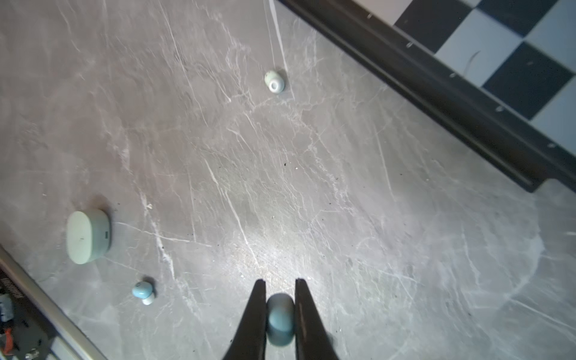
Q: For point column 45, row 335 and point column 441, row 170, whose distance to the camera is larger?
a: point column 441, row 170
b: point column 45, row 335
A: b
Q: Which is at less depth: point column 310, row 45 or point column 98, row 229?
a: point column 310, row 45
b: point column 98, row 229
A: a
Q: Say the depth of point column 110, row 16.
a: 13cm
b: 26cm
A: b
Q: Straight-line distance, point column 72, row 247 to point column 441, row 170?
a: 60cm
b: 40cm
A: b
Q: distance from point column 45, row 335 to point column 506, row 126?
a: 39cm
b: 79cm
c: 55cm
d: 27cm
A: c
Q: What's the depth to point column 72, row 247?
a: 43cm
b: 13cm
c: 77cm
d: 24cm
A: d
